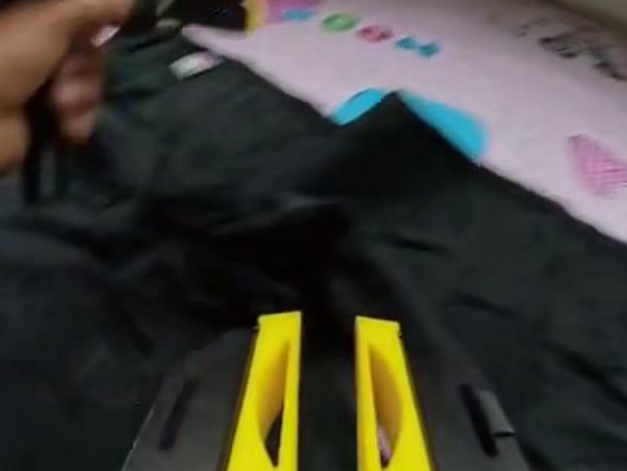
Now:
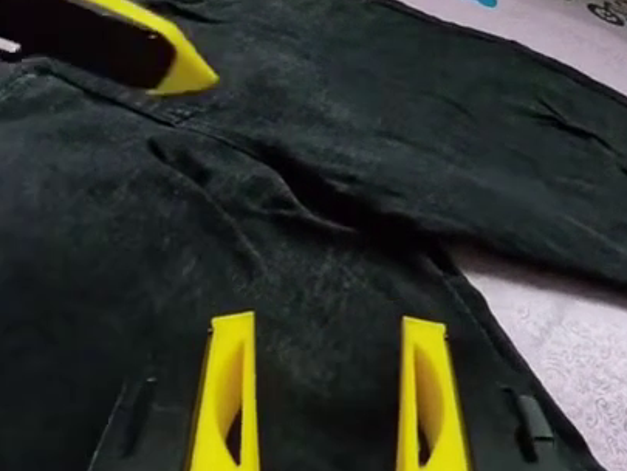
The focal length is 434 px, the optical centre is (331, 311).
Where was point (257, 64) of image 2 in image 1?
[182, 148]
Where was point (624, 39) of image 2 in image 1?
[575, 74]
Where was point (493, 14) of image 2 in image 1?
[431, 64]
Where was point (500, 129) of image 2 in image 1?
[402, 199]
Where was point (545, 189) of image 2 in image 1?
[436, 261]
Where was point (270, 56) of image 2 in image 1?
[194, 139]
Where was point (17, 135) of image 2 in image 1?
out of view
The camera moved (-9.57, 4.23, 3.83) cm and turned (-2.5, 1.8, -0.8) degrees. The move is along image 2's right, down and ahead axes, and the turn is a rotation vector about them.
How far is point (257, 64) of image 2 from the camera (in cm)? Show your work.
Same point in image 1: (182, 148)
Lens distortion: too large to triangulate
Estimated depth ≈ 36.9 cm
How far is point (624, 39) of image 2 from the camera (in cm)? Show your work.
Same point in image 1: (575, 74)
Lens distortion: too large to triangulate
Estimated depth ≈ 52.3 cm
